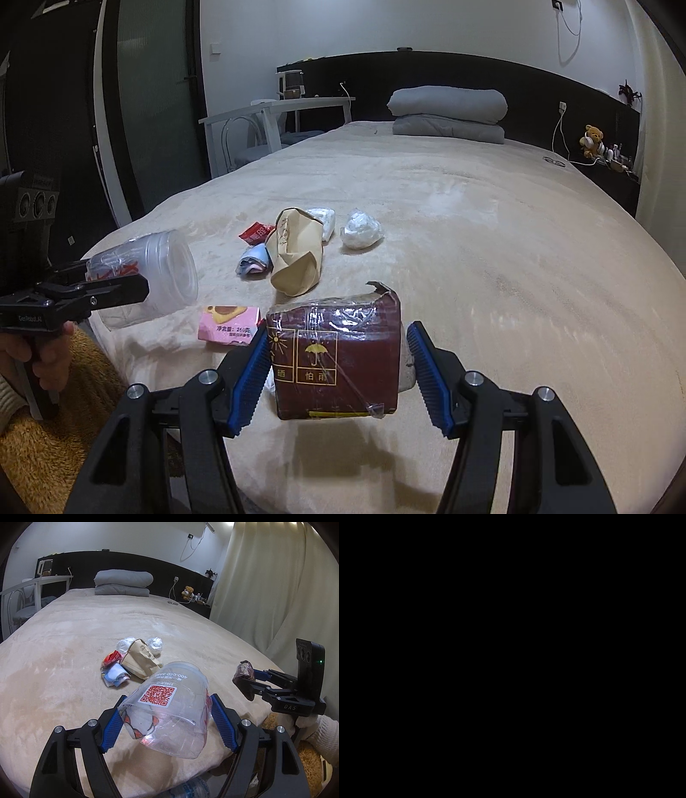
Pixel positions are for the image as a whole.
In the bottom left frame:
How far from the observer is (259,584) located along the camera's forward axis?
1.140 meters

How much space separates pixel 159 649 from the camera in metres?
0.343

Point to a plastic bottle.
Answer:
(191,789)

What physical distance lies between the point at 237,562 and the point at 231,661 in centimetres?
192.1

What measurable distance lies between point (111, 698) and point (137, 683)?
66 mm

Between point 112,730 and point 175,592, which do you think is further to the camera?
point 175,592

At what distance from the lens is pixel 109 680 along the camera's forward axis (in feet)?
0.751

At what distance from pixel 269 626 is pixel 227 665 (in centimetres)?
116.8

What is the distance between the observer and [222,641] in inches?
27.34

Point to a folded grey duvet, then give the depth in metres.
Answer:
(124, 583), 1.185 metres

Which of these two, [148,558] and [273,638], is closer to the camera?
[273,638]

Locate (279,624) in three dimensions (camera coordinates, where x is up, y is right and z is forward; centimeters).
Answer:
(42.3, 117.9, 99.2)

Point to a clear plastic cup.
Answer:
(169, 713)

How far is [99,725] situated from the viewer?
69mm

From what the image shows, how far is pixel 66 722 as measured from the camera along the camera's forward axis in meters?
0.144

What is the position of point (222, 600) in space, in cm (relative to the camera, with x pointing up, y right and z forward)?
(102.1, 83.7, 181.4)

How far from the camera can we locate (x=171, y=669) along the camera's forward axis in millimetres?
115

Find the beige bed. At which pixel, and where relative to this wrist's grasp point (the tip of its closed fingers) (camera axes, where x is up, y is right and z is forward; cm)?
(85, 628), offset (15.7, -29.4, 24.2)

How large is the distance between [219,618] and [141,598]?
50.34 inches

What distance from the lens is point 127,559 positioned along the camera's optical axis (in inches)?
51.83

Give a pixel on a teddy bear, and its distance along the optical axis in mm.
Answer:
(188,592), 1938 mm

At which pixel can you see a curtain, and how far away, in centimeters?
(264, 586), 106.8 centimeters
